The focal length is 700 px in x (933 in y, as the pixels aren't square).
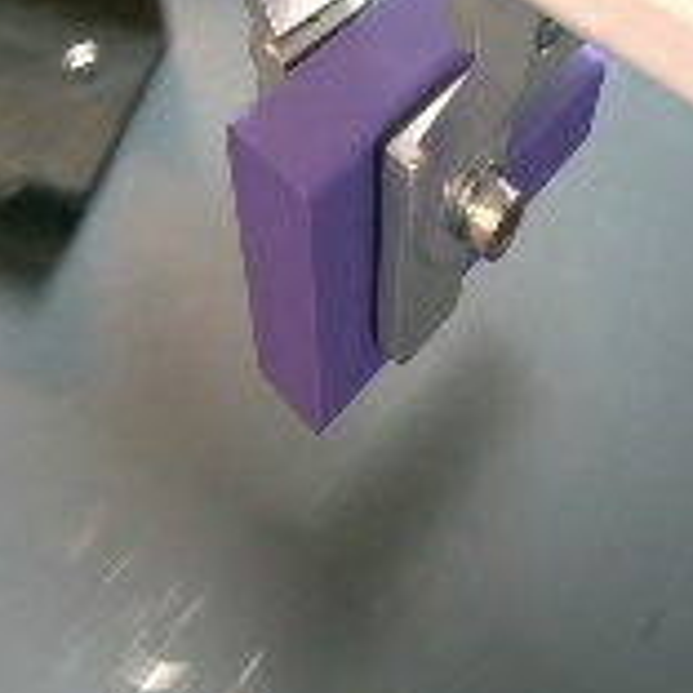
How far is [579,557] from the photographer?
0.199m

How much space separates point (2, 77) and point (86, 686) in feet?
0.598

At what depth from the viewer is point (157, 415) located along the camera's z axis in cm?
21.3

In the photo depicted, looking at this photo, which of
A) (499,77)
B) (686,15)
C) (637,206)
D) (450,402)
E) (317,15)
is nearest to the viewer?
(686,15)

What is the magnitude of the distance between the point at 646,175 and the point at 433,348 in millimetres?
108

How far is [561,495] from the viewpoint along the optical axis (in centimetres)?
20.8

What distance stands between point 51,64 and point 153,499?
0.148 m

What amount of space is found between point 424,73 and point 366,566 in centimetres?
10.7

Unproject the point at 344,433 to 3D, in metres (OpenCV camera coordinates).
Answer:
(-0.001, 0.020, 0.213)

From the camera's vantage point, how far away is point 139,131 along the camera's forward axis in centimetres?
26.8

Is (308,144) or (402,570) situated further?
(402,570)

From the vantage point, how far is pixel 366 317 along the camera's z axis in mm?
145

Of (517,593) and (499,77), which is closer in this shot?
(499,77)

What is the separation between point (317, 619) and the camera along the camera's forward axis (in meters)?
0.187

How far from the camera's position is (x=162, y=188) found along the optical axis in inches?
10.03

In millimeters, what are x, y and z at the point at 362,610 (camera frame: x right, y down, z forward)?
(4, 55, 189)

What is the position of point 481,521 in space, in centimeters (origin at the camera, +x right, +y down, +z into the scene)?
(4.0, 3.9, 20.3)

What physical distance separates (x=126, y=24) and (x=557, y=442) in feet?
0.681

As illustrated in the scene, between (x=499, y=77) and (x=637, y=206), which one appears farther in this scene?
(x=637, y=206)

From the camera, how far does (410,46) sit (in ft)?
0.432

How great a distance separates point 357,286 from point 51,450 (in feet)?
0.388

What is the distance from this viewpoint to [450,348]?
23.0cm

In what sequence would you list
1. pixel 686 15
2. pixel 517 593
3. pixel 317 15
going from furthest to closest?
pixel 517 593, pixel 317 15, pixel 686 15
